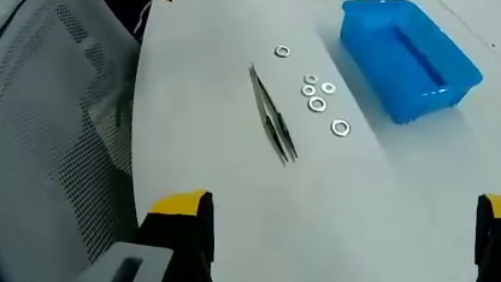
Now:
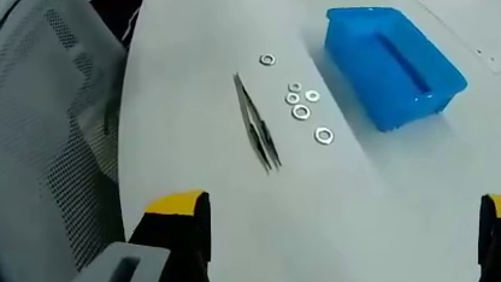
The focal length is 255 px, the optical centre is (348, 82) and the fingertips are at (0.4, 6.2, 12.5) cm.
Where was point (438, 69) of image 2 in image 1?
[454, 62]
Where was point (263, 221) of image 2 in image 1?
[277, 214]
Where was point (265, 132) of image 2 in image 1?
[281, 124]
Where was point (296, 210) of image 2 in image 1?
[311, 203]
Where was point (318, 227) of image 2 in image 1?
[333, 220]
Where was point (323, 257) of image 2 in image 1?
[336, 251]
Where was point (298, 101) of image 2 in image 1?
[314, 93]
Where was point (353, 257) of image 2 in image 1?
[366, 251]
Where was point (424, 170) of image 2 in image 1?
[439, 164]
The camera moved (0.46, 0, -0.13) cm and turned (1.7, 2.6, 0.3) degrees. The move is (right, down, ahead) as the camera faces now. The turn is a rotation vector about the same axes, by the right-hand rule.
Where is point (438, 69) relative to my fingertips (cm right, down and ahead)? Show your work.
Match in image 1: (454, 62)
Lens distortion: small
Corrected for the turn = (454, 62) rotated by (-1.7, -2.6, -0.3) degrees = (440, 69)
Parallax in x = 440 - 438 = 2 px, too small to triangulate
Depth ≈ 31.6 cm
Right of the camera ≈ 11.7 cm
Down from the camera ≈ -1.7 cm
Offset = (right, down, depth) - fingertips = (11.7, -1.7, 31.6) - (0.4, 6.2, 12.5) = (11.3, -7.9, 19.1) cm
Between the fingers? no
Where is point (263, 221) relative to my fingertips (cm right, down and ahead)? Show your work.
Match in image 1: (277, 214)
Lens distortion: too large to triangulate
Depth ≈ 17.2 cm
Right of the camera ≈ -6.8 cm
Down from the camera ≈ 11.0 cm
Offset = (right, down, depth) - fingertips = (-6.8, 11.0, 17.2) - (0.4, 6.2, 12.5) = (-7.2, 4.8, 4.7) cm
Between the fingers? no
